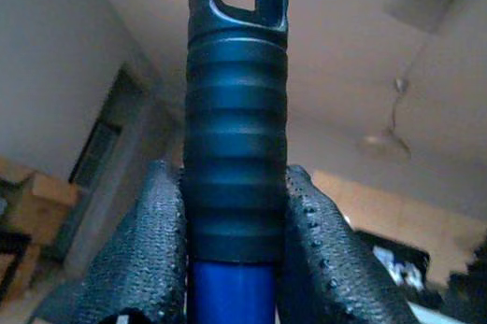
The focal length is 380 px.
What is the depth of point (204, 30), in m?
0.084
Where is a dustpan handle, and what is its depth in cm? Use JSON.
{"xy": [236, 178], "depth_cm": 7.8}
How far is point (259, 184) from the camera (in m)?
0.077
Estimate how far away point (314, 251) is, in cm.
7.0
